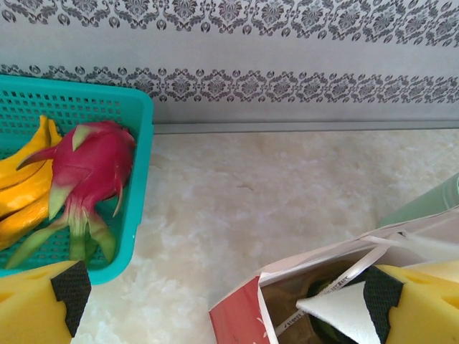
To be in line with the teal basket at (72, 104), the fingertips should slide 8.7in left.
Along the gripper's pointing direction, the teal basket lies ahead of the fingertips by 13.1in.
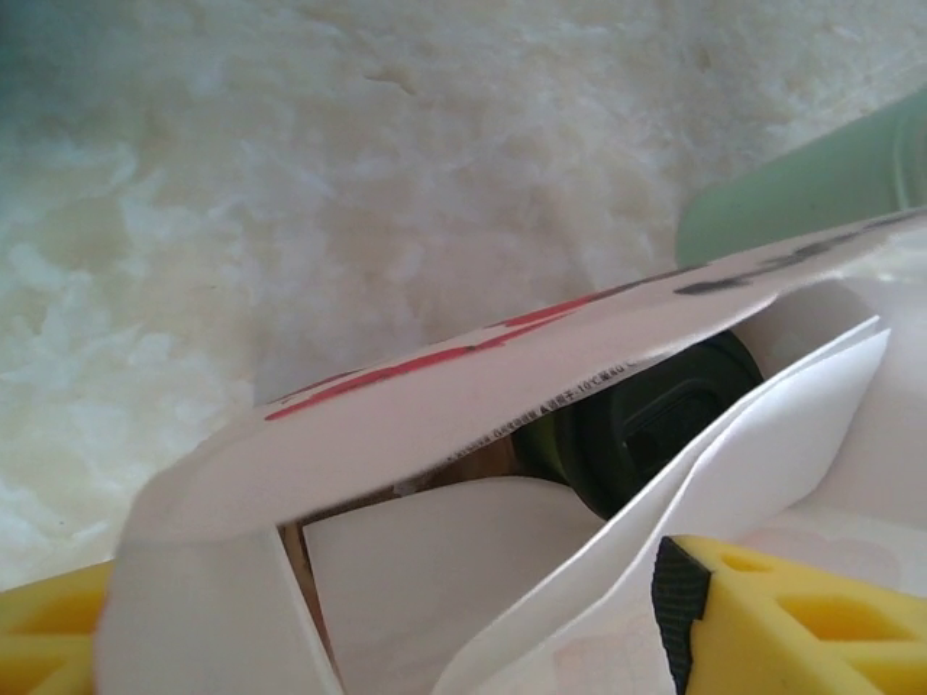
To be in line with the black lid, the fingertips should slide 2.3in right.
Along the gripper's pointing direction, the black lid lies ahead of the fingertips by 4.1in.
